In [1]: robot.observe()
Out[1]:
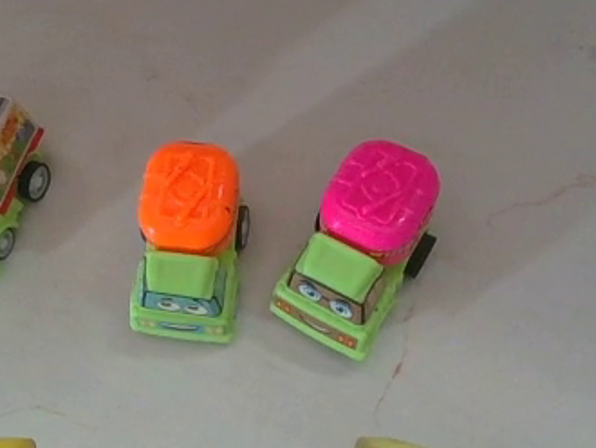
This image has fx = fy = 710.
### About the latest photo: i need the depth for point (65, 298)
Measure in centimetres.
about 21.0 cm

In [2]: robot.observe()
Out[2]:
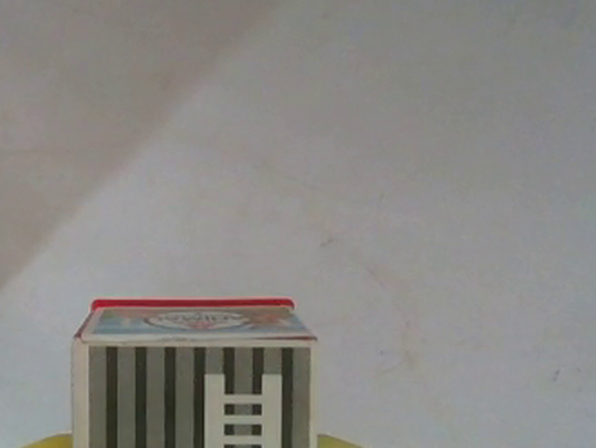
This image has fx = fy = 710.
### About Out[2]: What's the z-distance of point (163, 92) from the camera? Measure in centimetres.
about 20.9 cm

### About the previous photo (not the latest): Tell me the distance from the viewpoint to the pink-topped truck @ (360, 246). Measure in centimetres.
about 17.9 cm

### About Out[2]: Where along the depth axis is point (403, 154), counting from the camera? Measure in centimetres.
about 21.8 cm

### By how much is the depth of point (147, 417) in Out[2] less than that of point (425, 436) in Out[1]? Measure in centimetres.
11.6 cm

